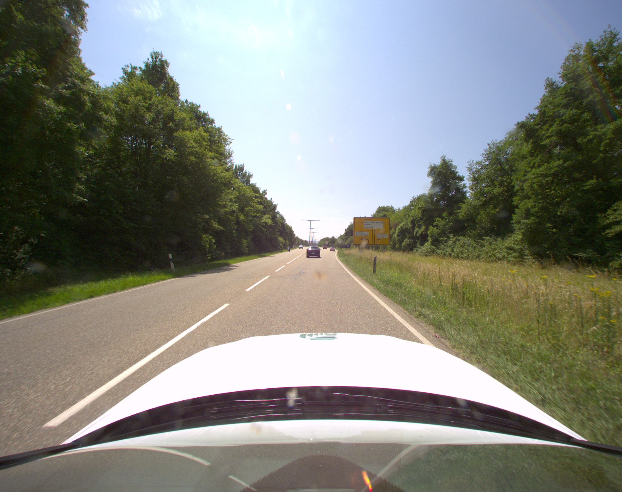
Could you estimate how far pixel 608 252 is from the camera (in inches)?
528

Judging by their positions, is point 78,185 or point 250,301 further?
point 78,185

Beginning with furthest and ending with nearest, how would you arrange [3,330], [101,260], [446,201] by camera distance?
[446,201], [101,260], [3,330]

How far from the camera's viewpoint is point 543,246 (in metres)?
18.2

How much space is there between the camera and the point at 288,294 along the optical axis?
7478 millimetres

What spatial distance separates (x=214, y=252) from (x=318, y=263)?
11.8m

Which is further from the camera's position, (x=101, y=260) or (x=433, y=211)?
(x=433, y=211)

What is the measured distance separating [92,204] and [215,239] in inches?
543

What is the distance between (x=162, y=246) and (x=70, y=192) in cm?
728

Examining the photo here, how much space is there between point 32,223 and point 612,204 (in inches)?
1067

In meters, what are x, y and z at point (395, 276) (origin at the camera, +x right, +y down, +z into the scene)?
(4.12, 1.59, 11.95)

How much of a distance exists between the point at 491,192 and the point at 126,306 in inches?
1258

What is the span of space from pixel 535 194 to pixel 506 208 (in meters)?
9.10

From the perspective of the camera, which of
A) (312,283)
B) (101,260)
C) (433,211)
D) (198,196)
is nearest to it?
(312,283)

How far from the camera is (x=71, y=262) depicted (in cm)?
1149

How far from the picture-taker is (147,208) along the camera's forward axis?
46.7 feet

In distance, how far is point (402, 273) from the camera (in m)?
12.9

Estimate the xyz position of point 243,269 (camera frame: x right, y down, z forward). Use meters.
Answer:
(-4.79, 1.63, 15.57)

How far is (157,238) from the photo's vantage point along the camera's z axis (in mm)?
17976

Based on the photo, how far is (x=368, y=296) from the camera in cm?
699

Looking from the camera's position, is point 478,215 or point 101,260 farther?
point 478,215

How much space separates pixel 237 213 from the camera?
3405cm

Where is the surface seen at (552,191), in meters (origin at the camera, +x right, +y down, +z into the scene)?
(17.51, -3.85, 17.21)
